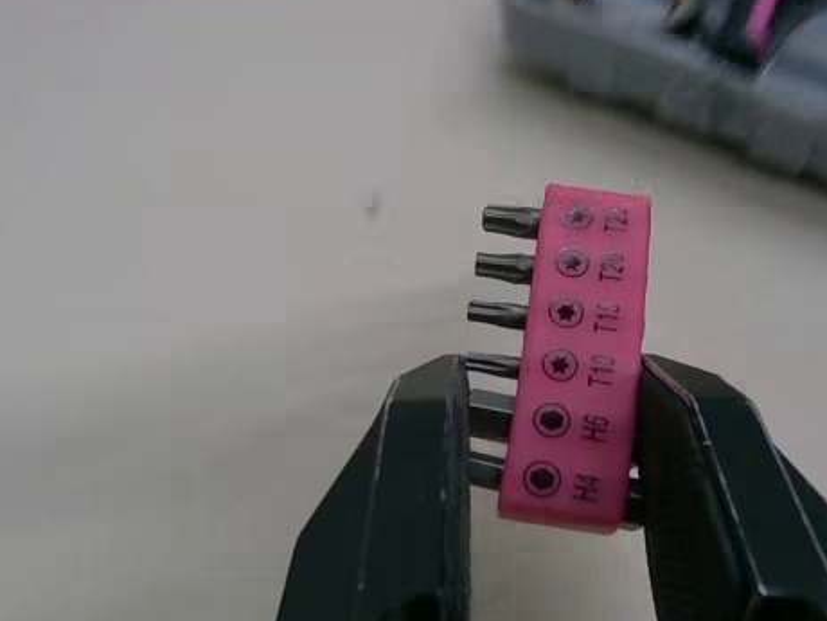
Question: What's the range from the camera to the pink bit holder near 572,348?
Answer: 10 centimeters.

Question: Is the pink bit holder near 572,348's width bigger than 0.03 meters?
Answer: No.

